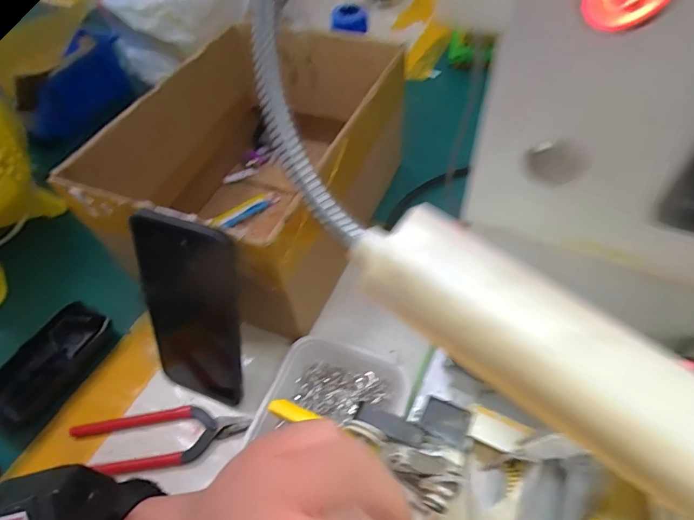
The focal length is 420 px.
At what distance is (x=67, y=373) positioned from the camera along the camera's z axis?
1.183ft

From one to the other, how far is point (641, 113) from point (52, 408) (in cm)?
43.5

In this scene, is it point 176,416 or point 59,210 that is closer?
point 176,416

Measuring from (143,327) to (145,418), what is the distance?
0.317 feet

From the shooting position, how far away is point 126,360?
1.276 feet

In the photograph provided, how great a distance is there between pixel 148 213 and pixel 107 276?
23.6 centimetres

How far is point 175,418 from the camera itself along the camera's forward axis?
13.72 inches

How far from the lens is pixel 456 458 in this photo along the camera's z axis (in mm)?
204

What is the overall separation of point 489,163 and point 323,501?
14.2cm

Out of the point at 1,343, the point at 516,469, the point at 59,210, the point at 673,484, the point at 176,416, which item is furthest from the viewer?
the point at 59,210

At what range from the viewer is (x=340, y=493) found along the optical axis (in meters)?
0.15

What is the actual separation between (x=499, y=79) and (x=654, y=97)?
1.80 inches

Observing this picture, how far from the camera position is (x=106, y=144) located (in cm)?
33.9

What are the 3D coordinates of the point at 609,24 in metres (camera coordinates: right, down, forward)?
(0.072, -0.065, 0.117)

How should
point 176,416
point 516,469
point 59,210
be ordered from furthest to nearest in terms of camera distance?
point 59,210, point 176,416, point 516,469

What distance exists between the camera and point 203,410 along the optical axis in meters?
0.35

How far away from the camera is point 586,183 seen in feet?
0.52

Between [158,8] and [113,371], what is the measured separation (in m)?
0.44

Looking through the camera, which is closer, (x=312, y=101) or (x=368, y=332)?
(x=368, y=332)

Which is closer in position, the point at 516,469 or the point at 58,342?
the point at 516,469

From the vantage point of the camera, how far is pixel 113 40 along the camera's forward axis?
0.60 m

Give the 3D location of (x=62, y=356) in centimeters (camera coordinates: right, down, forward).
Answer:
(-25.2, 8.6, 37.5)

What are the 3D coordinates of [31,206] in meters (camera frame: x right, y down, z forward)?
(-0.340, -0.058, 0.456)
